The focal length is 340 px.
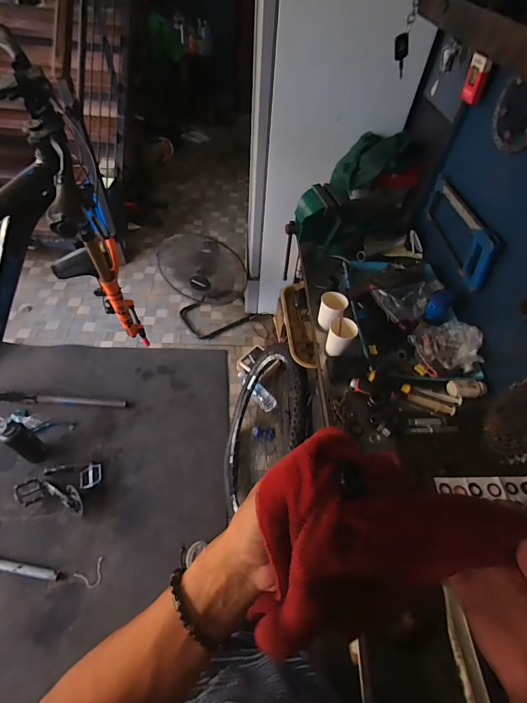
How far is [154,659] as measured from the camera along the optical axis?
28.6 cm

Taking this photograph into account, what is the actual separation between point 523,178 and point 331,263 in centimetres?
52.9

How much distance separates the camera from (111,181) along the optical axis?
2126mm

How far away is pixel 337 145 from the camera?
4.380 ft

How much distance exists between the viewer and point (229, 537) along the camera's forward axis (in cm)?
29.0

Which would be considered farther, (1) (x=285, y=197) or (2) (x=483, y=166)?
(1) (x=285, y=197)

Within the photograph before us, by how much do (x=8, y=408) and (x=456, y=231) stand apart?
199.6 cm

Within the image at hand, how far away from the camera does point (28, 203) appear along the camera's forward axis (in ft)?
2.760

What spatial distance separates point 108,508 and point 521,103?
1847mm

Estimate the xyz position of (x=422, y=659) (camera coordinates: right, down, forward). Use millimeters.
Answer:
(244, 473, 522)

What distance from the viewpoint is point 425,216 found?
1121mm

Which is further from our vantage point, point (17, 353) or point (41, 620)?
point (17, 353)

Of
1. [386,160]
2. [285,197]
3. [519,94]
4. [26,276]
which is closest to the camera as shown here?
[519,94]

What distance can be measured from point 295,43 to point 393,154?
1.567 feet

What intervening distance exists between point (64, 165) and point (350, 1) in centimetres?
102.4

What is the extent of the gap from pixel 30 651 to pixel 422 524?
1575mm

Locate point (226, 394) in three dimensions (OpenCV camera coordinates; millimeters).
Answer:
(-199, 236, 1843)

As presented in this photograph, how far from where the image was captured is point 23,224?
0.851 meters

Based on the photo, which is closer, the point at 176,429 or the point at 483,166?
the point at 483,166

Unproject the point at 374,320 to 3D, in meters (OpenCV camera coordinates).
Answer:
(0.314, -0.088, 0.964)

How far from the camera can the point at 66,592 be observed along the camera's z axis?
126.5 centimetres

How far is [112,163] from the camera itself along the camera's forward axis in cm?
216.4

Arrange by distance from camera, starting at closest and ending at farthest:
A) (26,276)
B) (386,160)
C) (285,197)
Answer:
(386,160), (285,197), (26,276)
